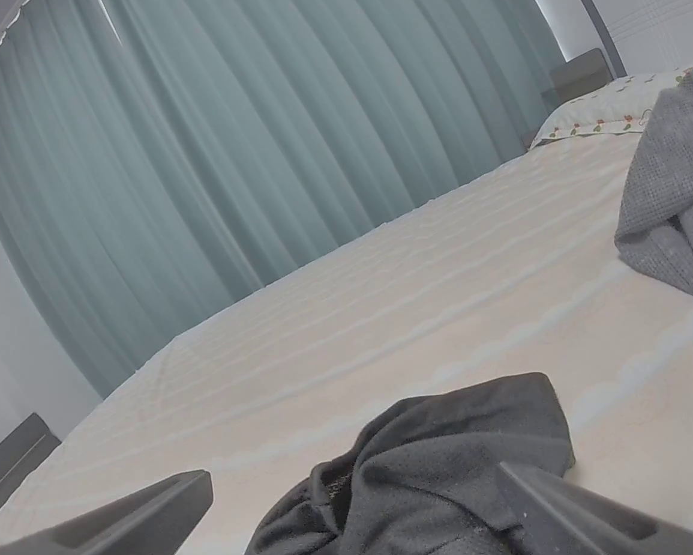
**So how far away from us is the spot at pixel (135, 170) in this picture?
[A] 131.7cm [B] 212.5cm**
[A]

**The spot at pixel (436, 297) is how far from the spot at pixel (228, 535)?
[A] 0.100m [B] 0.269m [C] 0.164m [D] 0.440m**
[B]

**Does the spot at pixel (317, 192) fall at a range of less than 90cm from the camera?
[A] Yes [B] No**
[B]

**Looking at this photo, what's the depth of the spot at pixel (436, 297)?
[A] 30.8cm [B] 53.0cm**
[A]

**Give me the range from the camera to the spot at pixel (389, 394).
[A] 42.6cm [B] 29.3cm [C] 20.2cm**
[C]

